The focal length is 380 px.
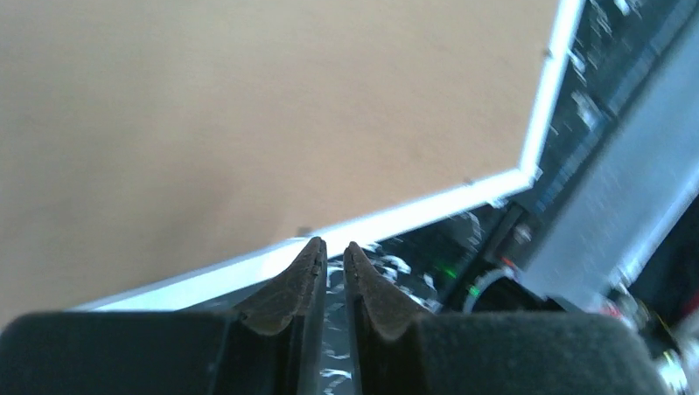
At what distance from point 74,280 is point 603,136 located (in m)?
0.52

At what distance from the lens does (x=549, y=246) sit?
1.616ft

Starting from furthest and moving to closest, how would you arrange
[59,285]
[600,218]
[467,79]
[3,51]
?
[600,218] → [467,79] → [59,285] → [3,51]

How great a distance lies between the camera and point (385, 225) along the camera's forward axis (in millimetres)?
263

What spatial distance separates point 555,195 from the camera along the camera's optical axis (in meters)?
0.44

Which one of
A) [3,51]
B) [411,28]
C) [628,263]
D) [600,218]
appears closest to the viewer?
[3,51]

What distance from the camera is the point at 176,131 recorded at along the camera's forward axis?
165 millimetres

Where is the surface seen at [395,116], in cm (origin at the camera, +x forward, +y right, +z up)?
(22.8, 2.8, 4.9)

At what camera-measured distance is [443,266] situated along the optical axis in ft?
1.20

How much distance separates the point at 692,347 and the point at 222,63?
44.75 inches

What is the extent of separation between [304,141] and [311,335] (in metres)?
0.13

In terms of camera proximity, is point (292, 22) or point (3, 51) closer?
point (3, 51)

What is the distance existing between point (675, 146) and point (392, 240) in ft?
1.91

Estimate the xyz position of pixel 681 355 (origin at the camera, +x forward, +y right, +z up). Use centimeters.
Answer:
(84.5, 73.4, -35.0)

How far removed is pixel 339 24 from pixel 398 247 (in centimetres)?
18.7

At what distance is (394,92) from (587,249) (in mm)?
513

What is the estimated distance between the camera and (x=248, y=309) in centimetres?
7.7

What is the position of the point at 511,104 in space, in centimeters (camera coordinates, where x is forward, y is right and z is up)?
(28.6, 12.1, 7.0)

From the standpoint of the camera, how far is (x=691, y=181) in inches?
29.79

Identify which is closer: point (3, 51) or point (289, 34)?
point (3, 51)

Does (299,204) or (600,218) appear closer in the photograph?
(299,204)

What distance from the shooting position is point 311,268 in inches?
4.27

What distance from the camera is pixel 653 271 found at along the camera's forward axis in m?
0.90
